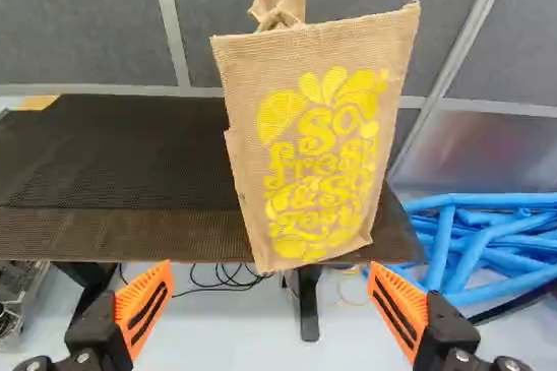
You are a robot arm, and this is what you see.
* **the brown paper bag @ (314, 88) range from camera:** 248 mm.
